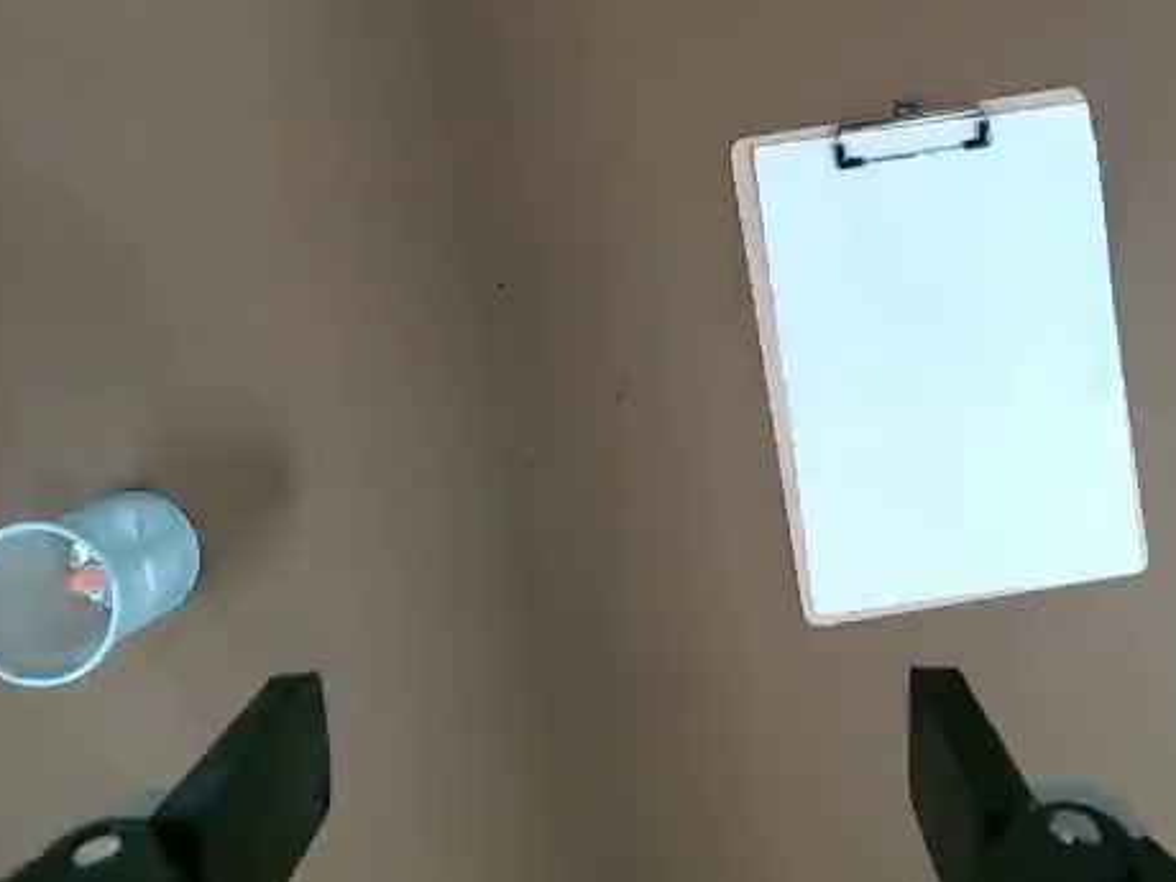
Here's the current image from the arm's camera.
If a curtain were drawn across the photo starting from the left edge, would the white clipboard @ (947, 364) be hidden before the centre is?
no
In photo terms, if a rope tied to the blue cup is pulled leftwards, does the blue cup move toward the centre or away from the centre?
away from the centre
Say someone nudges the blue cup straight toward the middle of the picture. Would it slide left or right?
right
